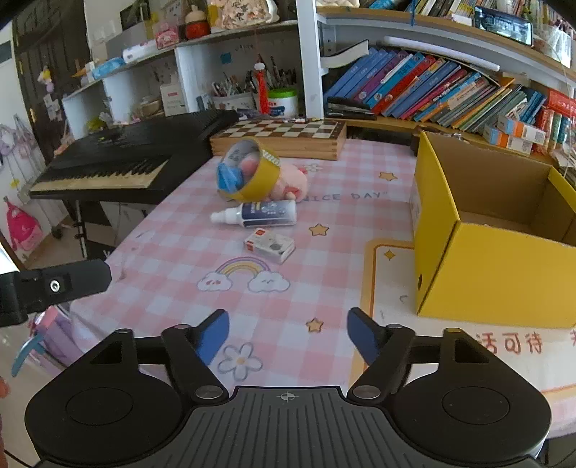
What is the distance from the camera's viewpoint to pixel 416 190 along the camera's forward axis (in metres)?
0.325

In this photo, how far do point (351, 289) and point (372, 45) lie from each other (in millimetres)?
618

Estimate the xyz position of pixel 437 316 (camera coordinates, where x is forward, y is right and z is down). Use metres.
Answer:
(0.228, 0.144, 0.066)

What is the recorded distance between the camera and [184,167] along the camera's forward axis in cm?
51.4

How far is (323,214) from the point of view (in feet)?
1.226

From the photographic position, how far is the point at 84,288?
4.26 inches

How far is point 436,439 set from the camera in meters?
0.037

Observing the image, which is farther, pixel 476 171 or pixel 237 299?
pixel 476 171

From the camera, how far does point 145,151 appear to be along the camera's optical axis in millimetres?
598

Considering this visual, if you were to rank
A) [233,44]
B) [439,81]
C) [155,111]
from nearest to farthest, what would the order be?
[439,81]
[233,44]
[155,111]

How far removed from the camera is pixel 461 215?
348 mm

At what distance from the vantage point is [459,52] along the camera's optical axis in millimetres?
406

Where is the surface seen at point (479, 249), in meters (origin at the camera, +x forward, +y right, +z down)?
(0.164, 0.142, 0.001)

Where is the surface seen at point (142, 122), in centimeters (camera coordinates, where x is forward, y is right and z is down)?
(73.7, -49.7, -42.9)

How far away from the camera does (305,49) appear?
0.478 meters

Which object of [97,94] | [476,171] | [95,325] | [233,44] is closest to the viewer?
[95,325]

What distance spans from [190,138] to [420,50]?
608 millimetres

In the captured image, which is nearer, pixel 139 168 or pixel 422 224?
pixel 422 224

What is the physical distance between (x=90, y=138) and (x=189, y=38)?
608mm

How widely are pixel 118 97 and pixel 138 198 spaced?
678mm

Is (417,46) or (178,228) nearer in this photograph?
(178,228)

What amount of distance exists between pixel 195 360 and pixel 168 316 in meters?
0.223

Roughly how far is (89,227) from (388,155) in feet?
6.482
